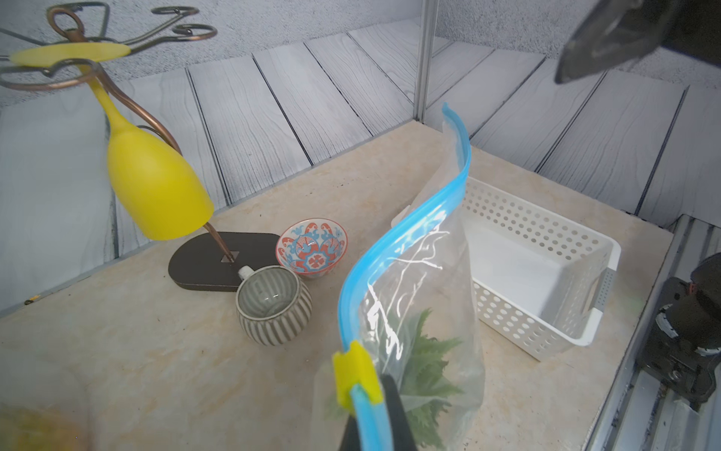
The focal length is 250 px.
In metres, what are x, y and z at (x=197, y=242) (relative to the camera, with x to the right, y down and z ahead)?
(-0.316, 0.006, 0.464)

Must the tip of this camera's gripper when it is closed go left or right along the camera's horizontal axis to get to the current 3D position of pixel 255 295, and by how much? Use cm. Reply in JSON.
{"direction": "left", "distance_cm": 16.3}

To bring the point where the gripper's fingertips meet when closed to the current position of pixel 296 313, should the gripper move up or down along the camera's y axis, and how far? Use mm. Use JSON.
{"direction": "down", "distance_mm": 48}

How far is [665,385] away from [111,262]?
34.86 inches

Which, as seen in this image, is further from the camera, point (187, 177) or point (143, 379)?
point (143, 379)

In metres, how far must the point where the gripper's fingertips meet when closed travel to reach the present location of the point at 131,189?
0.289

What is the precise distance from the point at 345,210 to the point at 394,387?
1.547ft

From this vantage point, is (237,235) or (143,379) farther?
(237,235)

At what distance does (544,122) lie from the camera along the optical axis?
0.644 metres

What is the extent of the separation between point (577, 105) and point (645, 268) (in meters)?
0.367

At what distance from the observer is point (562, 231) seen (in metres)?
0.426

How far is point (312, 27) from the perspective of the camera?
0.565 m

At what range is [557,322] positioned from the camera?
15.01 inches

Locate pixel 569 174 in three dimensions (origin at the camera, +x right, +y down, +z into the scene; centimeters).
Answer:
(52.1, -15.8, 65.7)

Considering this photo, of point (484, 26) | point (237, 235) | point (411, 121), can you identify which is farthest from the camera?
point (411, 121)

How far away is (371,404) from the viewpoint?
7.4 centimetres

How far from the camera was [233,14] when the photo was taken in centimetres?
46.7

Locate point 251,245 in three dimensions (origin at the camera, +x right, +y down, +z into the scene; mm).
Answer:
(-216, 11, 462)

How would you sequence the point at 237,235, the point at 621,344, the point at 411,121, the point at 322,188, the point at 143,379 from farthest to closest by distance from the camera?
the point at 411,121 → the point at 322,188 → the point at 237,235 → the point at 621,344 → the point at 143,379

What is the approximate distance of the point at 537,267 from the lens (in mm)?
452

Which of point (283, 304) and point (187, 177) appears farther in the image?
point (283, 304)

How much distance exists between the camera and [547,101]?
61.8cm

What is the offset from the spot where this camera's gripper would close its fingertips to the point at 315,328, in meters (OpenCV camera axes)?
(-0.081, 0.075, 0.284)

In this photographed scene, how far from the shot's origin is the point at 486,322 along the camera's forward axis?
0.379 metres

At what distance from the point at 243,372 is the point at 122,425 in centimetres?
13.8

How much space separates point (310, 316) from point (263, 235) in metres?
0.185

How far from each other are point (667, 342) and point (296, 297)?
525 millimetres
